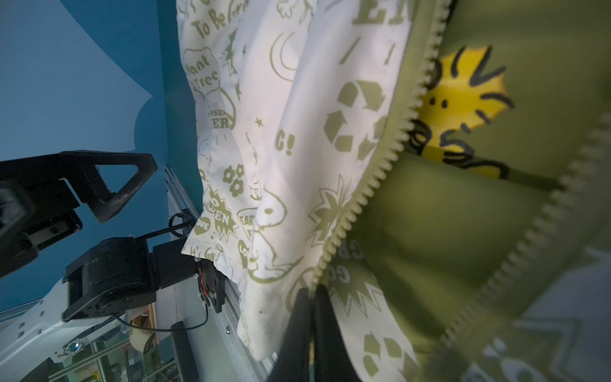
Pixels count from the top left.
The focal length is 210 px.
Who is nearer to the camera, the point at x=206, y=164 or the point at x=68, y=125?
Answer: the point at x=206, y=164
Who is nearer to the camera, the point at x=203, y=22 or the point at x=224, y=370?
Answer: the point at x=203, y=22
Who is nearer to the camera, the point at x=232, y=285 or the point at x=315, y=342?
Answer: the point at x=315, y=342
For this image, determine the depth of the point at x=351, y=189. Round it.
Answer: 0.09 metres
